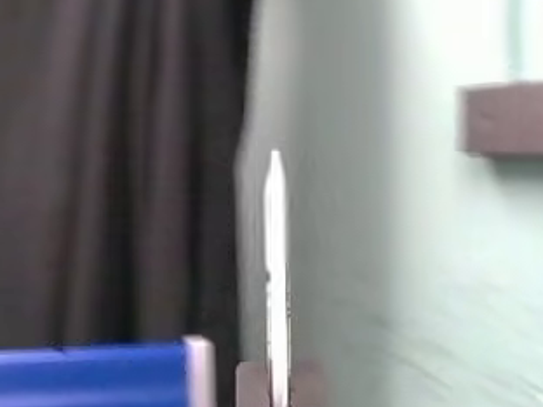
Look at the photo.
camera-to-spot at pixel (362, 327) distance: 1.19m
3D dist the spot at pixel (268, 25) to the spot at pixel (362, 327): 0.70m
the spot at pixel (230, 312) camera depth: 1.09m
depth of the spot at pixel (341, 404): 1.25m
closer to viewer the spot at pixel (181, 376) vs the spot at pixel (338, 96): The spot at pixel (181, 376)
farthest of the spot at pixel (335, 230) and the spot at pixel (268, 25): The spot at pixel (268, 25)
